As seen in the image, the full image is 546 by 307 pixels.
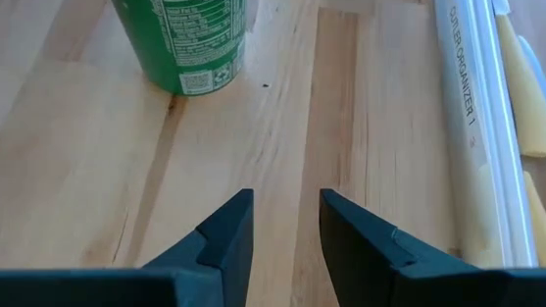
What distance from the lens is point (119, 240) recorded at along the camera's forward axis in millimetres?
163

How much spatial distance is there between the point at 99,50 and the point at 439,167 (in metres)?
0.229

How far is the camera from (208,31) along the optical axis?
0.460 ft

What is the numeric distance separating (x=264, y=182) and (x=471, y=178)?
0.377 feet

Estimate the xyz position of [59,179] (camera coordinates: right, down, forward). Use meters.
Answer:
(-0.118, 0.014, 0.169)

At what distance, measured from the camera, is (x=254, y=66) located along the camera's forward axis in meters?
0.210

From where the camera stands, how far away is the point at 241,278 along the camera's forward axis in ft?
0.248

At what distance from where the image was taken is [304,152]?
0.634ft

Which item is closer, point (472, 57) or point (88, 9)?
point (472, 57)

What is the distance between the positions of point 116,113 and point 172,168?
0.163 feet

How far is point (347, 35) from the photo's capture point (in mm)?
228

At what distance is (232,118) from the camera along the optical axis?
0.640 ft

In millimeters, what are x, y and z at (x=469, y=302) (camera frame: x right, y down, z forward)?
(26, 20, 43)

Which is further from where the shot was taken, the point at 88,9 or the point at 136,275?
the point at 88,9

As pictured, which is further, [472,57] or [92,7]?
[92,7]

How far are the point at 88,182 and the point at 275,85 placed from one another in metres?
0.125

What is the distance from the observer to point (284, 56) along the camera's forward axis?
0.215m

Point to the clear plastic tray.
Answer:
(466, 119)
